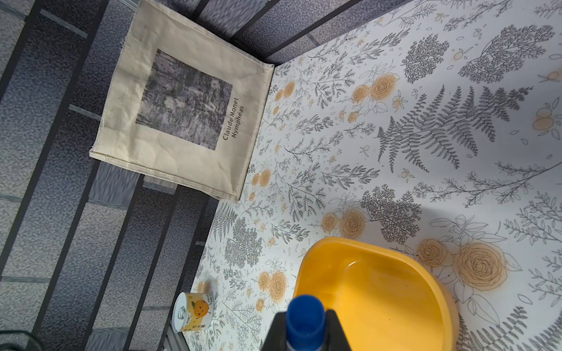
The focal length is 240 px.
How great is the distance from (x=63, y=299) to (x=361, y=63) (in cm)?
78.3

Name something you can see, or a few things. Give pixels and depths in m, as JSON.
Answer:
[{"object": "small can", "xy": [192, 316], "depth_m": 0.498}]

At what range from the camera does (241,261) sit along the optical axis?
19.71 inches

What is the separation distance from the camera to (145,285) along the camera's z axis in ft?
2.166

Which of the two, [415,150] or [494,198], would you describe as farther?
[415,150]

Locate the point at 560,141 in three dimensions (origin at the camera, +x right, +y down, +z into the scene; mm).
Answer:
(235, -27, 180)

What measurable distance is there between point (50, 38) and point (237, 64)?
0.374 meters

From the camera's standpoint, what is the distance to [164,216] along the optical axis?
2.236 feet

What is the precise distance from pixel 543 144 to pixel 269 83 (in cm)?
56.7

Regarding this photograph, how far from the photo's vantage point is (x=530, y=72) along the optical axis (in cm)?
21.0

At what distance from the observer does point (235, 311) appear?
1.531 feet

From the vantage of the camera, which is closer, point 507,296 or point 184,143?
point 507,296

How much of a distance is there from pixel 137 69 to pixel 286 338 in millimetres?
596

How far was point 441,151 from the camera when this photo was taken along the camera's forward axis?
252mm

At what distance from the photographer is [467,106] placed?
246 mm

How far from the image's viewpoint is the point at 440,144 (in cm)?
25.5

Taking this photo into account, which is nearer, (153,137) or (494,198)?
(494,198)

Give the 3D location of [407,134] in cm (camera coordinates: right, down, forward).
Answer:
(16.2, -4.9, 29.2)
